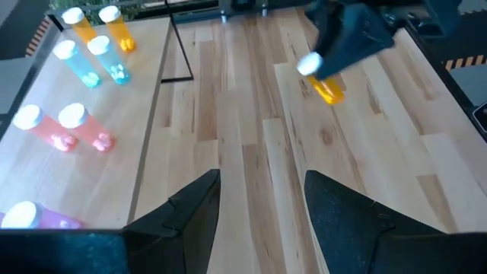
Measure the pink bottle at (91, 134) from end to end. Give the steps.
Actual size ~ 6.7 cm
Endpoints: (64, 107), (107, 150)
Size in the image = sqrt((107 - 64)**2 + (150 - 107)**2) = 61 px
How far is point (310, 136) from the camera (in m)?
0.445
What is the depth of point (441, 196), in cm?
37.0
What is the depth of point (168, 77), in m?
0.561
